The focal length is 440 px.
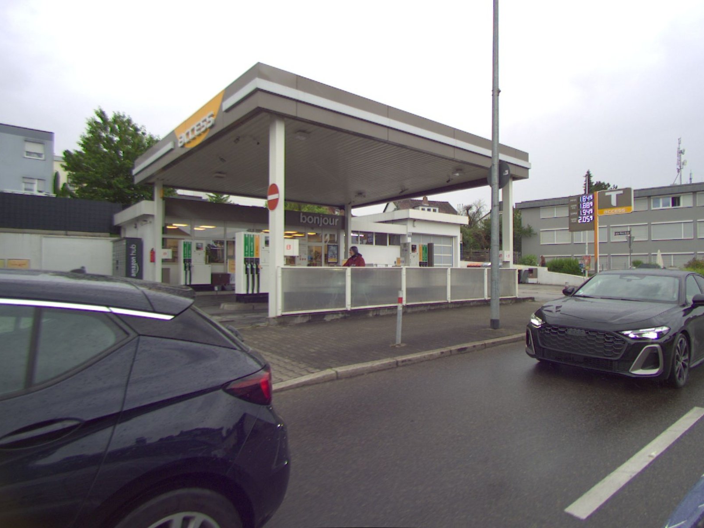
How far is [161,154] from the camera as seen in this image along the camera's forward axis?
1424 cm

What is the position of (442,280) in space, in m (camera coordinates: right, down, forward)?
(2.64, 0.48, 12.67)

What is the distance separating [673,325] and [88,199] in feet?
88.3

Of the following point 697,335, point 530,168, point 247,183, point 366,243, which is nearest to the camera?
point 697,335

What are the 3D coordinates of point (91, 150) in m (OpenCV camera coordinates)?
(-14.56, -6.13, 24.91)

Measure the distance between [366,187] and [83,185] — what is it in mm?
17023

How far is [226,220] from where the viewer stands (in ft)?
63.7

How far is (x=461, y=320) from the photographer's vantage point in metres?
10.2

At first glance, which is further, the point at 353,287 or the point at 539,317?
the point at 353,287

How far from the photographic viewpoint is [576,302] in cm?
586

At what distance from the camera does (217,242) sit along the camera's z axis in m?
22.4

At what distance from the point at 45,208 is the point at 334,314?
54.7 feet

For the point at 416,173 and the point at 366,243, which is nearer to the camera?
the point at 416,173

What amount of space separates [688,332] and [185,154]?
1237 cm

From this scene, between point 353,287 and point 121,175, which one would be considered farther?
point 121,175

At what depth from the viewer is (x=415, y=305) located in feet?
38.8

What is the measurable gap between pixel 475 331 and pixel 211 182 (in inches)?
506

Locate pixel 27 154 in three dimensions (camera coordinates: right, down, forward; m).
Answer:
(-26.64, -8.67, 36.69)

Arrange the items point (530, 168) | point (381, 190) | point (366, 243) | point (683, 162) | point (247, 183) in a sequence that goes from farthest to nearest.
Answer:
point (683, 162) > point (366, 243) > point (381, 190) > point (247, 183) > point (530, 168)

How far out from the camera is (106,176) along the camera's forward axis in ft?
80.8

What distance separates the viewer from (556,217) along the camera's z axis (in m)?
53.3

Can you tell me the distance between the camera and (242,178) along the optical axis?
17.0 meters

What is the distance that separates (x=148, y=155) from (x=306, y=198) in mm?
7648
